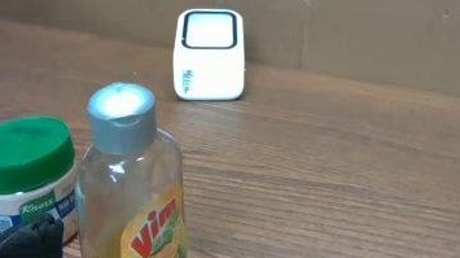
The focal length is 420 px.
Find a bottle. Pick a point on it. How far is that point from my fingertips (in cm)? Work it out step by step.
Where the fingertips would meet: pixel (283, 238), depth ≈ 9.5 cm
Bottle: pixel (130, 204), depth ≈ 21.3 cm
Ahead = object depth - fingertip depth = 21.3 - 9.5 = 11.8 cm
Right of the fingertips ≈ -7.8 cm
Down from the fingertips ≈ 2.6 cm
Total distance = sqrt(ahead^2 + right^2 + down^2) = sqrt(11.8^2 + (-7.8)^2 + 2.6^2) = 14.4 cm
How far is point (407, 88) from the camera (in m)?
0.613
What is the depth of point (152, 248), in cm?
22.7
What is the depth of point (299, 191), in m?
0.396
